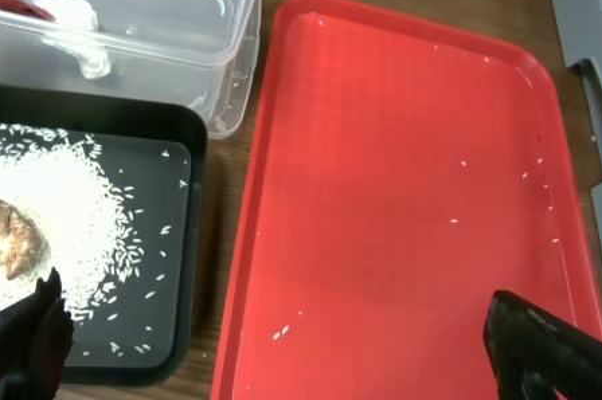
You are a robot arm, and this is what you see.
**Moving forward 10 cm along where it's aimed, does the hand stay short of the black tray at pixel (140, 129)?**
Yes.

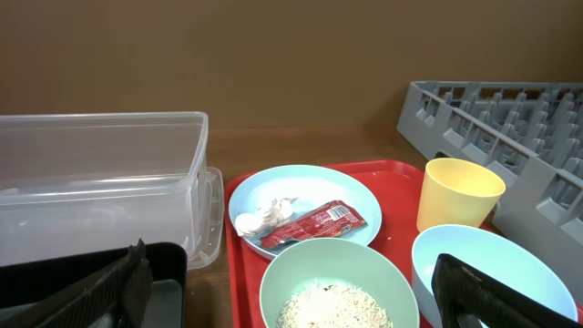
**Moving forward 13 cm along where it's aimed, does the hand stay short of the red foil wrapper?**
Yes.

